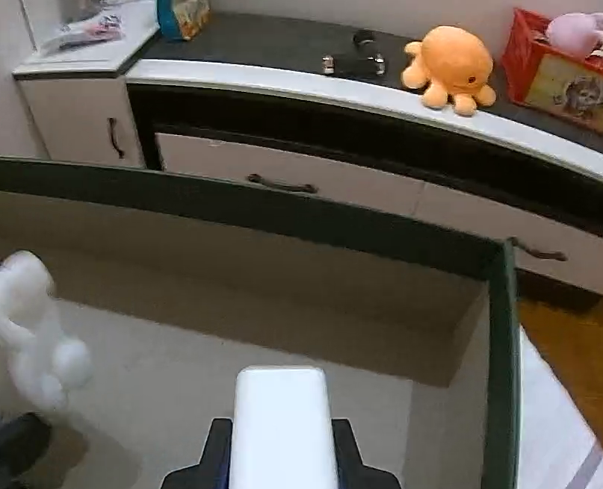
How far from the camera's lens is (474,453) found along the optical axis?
110 millimetres

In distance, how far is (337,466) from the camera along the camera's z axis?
3.41 inches

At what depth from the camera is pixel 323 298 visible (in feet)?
0.524

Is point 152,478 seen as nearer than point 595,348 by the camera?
Yes

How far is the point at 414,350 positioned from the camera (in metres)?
0.160

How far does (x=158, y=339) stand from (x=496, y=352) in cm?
11.5

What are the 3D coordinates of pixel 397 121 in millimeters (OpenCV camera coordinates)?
(177, -232, 827)

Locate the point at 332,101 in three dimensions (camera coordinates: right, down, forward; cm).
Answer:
(5.8, -26.9, 83.2)

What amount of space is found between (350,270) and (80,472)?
0.113 metres

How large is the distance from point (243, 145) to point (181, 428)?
32.56 inches

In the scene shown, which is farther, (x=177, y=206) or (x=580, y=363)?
(x=580, y=363)

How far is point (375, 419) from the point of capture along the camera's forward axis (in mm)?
146

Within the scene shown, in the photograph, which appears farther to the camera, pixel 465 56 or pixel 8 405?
pixel 465 56

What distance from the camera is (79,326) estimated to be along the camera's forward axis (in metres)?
0.160

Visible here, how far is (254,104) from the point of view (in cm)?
87.1

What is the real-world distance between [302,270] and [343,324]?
26 mm

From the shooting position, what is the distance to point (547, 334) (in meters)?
0.994

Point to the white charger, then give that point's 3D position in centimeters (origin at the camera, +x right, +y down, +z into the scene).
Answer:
(278, 465), at (-0.4, 4.3, 8.3)
